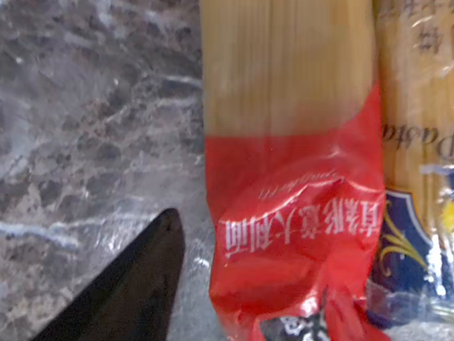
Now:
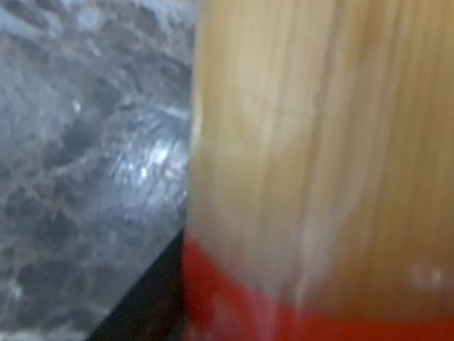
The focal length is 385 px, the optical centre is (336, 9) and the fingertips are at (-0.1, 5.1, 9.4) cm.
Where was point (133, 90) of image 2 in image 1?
[148, 68]
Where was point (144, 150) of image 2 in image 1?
[156, 101]
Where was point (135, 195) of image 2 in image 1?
[153, 127]
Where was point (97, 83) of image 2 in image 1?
[127, 67]
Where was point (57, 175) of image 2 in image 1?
[107, 122]
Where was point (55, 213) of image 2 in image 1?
[107, 144]
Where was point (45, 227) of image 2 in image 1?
[101, 153]
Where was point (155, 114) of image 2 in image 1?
[161, 80]
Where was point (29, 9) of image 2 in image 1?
[86, 31]
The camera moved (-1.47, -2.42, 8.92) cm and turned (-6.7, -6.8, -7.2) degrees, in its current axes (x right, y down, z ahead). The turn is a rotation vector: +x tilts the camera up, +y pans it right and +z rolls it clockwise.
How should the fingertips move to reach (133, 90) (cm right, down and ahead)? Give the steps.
In image 1: (148, 68)
Lens distortion: small
Without the rotation = (148, 68) rotated by (6.7, 6.8, 7.2) degrees = (200, 1)
Shift in y = 1 - 90 = -89 px
Pixels from centre = 1 - 9 = -8 px
Depth = (focal length · move down - pixels from centre · move ahead) / shift = (385 · (-2.42) - (-8) · 8.92) / (-89) = (-931.7 - (-71.36)) / (-89) = -860.34 / (-89) = 9.7 cm
Right of the camera = (x - centre x) · depth / focal length = (133 - 336) · 9.7 / 385 = -5.1 cm
Down from the camera = (y - centre y) · depth / focal length = (90 - 9) · 9.7 / 385 = 2.0 cm
From the fingertips = (right, down, depth) - fingertips = (-5.1, 2.0, 9.7) - (-0.1, 5.1, 9.4) = (-5.0, -3.1, 0.3) cm
Is that point where the fingertips would close? no
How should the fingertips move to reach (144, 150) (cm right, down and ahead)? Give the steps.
In image 1: (156, 101)
Lens distortion: small
Without the rotation = (156, 101) rotated by (6.7, 6.8, 7.2) degrees = (205, 33)
Shift in y = 33 - 150 = -117 px
Pixels from centre = 33 - 9 = 24 px
Depth = (focal length · move down - pixels from centre · move ahead) / shift = (385 · (-2.42) - 24 · 8.92) / (-117) = (-931.7 - 214.08) / (-117) = -1145.78 / (-117) = 9.8 cm
Right of the camera ≈ -4.9 cm
Down from the camera ≈ 3.4 cm
From the fingertips = (right, down, depth) - fingertips = (-4.9, 3.4, 9.8) - (-0.1, 5.1, 9.4) = (-4.8, -1.7, 0.4) cm
Is that point where the fingertips would close? maybe
